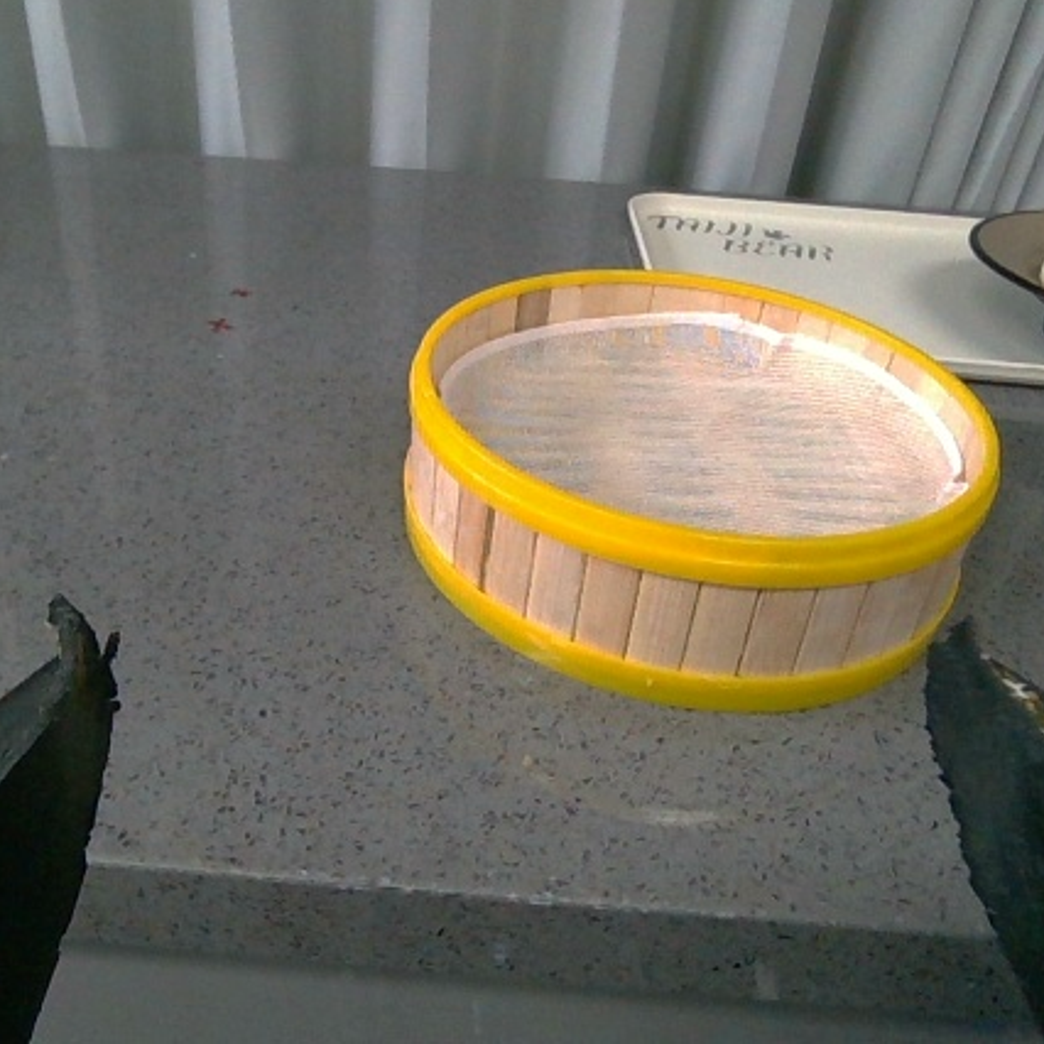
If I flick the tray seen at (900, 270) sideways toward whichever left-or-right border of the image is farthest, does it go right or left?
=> left
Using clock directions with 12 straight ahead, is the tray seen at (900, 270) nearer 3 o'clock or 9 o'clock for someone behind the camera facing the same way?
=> 3 o'clock
